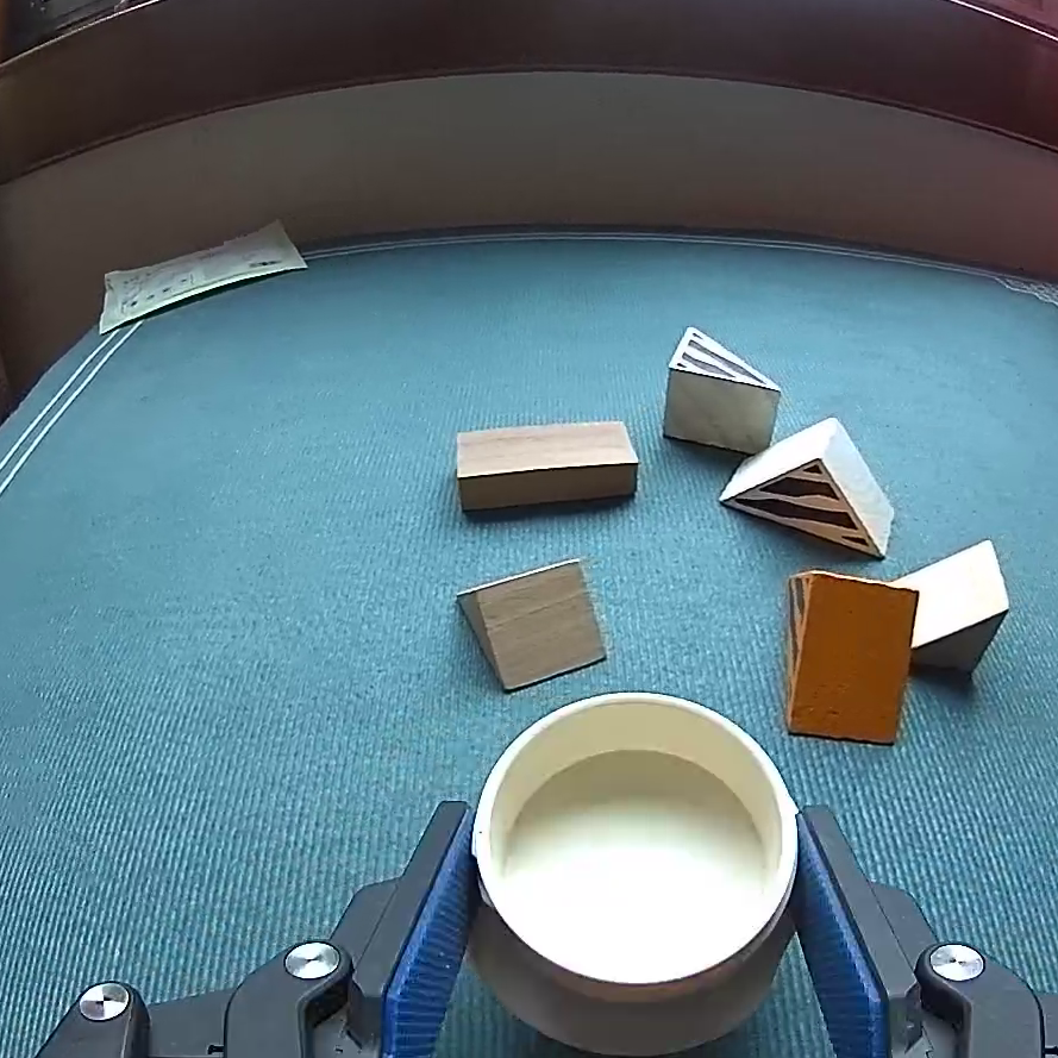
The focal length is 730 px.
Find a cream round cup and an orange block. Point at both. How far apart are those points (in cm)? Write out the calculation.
Cream round cup: at (631, 839), depth ≈ 12.1 cm
Orange block: at (850, 630), depth ≈ 18.0 cm
Gap in the image plane ≈ 6.6 cm
Depth gap = 18.0 − 12.1 = 5.9 cm
Total distance = √(gap in the image plane² + depth gap²) = √(6.6² + 5.9²) = 8.9 cm
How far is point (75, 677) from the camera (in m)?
0.175
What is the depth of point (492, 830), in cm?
11.0
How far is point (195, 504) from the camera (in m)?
0.234
